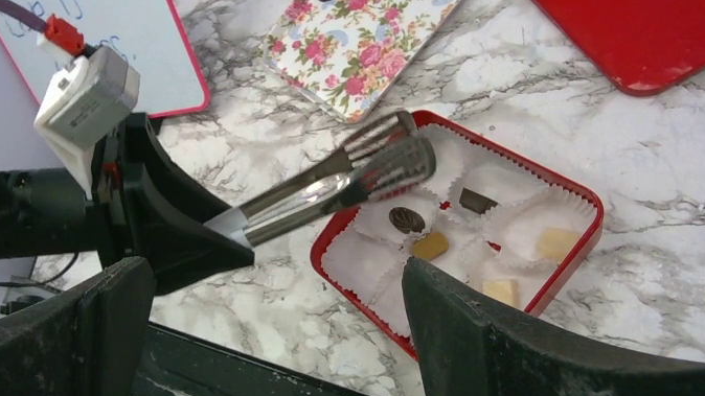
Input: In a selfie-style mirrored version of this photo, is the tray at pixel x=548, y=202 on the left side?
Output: yes
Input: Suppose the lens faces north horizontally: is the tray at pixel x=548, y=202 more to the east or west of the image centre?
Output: east
